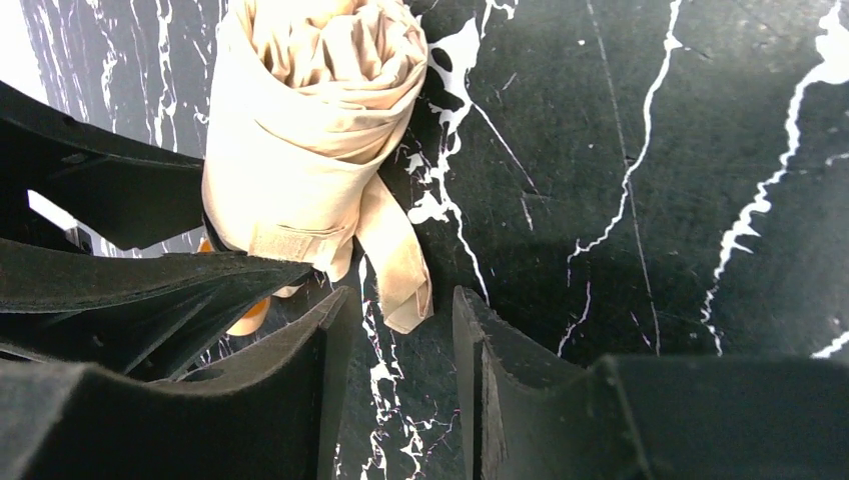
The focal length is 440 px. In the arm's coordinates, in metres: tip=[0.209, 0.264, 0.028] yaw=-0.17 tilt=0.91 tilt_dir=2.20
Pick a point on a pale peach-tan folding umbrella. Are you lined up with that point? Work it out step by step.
Pale peach-tan folding umbrella: pixel (322, 60)
Spot straight below the gripper: (423, 286)
Offset right in the picture ≈ -0.004 m
Offset up in the picture ≈ 0.073 m
Picture right, in the arm's axes = (cos(yaw), sin(yaw)) = (cos(-0.17), sin(-0.17)) = (0.986, -0.169)
Picture up, in the arm's axes = (-sin(yaw), cos(yaw)) = (0.169, 0.986)
Move = offset right · picture right + offset up · picture up = -0.004 · (0.986, -0.169) + 0.073 · (0.169, 0.986) = (0.008, 0.073) m
Goal = tip + move = (0.209, 0.264) + (0.008, 0.073) = (0.217, 0.337) m
Length of the move = √(0.008² + 0.073²) = 0.073 m
Lined up (within 0.02 m)? 0.073 ≥ 0.02, so no
